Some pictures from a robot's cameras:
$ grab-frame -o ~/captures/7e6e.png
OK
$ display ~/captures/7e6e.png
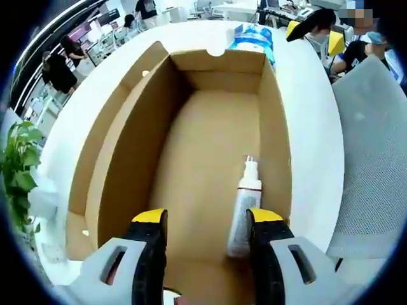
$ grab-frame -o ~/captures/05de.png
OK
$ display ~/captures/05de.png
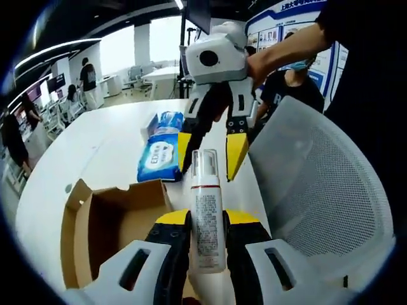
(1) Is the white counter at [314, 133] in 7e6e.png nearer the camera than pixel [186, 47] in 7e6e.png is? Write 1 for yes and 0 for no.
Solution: 1
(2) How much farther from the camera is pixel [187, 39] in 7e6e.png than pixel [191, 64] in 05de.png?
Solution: 10 inches
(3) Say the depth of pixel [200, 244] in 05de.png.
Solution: about 3 inches
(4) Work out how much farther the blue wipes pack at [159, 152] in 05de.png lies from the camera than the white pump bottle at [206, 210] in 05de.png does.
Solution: about 10 inches
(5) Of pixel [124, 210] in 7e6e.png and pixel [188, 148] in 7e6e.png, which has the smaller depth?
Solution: pixel [124, 210] in 7e6e.png
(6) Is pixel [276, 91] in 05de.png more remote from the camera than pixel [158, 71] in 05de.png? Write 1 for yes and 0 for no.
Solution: 0
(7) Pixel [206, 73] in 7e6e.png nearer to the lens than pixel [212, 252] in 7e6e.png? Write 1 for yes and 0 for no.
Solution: 0
